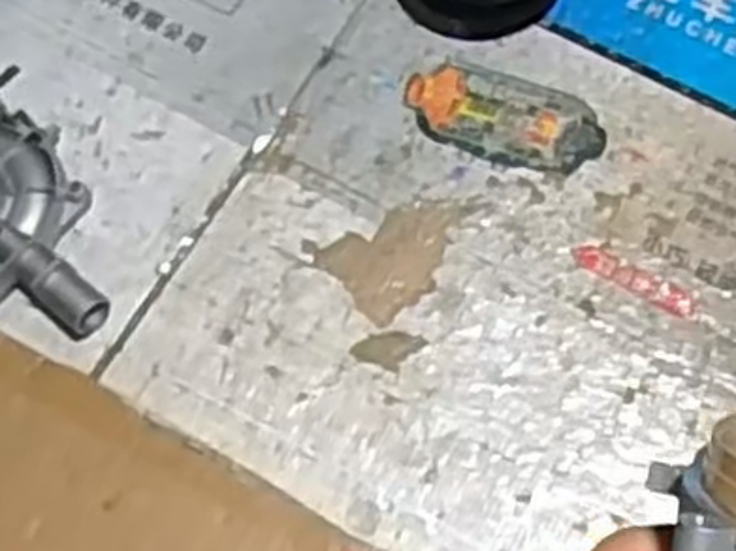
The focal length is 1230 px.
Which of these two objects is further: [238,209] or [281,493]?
[238,209]

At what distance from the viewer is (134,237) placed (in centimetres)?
77.7

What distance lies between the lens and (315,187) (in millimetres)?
761

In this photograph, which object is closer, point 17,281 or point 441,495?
point 441,495

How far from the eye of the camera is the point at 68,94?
2.678 ft

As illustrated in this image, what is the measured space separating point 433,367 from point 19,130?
301 millimetres

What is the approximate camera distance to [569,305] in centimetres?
70.6

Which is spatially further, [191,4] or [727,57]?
[191,4]

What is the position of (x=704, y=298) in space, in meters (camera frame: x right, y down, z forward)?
(0.195, 0.014, 0.696)

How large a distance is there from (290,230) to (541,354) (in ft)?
0.558

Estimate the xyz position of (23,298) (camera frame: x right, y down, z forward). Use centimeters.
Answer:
(-20.0, 1.2, 77.3)

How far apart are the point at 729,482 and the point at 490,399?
0.402 m

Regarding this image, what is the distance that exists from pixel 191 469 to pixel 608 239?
0.886 feet

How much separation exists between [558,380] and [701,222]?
0.131 meters

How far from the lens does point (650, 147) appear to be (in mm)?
732

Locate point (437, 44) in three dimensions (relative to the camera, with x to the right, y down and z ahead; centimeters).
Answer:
(4.5, -14.8, 78.3)

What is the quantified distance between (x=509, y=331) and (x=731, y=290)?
0.132 m

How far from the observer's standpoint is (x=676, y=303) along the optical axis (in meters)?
0.695

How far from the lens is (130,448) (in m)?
0.725

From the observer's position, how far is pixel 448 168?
0.751 m

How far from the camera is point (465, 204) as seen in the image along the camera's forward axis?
74.0 cm
